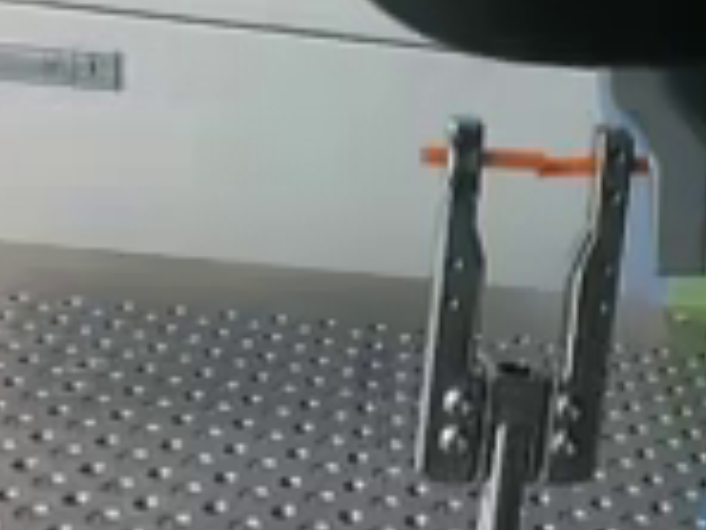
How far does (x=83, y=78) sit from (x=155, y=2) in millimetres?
77

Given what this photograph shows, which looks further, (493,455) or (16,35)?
(16,35)

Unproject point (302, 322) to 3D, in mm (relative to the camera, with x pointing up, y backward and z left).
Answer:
(-23, -609, 20)

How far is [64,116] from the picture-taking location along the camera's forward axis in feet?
3.670

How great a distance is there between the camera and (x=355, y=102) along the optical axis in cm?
110.0

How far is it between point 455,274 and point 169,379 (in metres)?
0.322

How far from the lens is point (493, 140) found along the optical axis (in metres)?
1.100

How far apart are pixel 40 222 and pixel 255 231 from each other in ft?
0.515

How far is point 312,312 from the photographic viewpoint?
62.1cm

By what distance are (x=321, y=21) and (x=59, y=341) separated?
0.569m

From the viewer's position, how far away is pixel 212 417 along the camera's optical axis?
519 mm

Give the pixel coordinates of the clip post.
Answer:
(517,341)

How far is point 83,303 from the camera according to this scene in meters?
0.615

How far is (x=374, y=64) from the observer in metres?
1.090

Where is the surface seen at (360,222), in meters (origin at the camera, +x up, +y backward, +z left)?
(0.033, -1.127, -0.005)

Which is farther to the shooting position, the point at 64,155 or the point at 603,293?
the point at 64,155

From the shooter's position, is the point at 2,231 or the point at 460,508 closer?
the point at 460,508

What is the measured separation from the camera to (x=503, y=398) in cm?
25.0
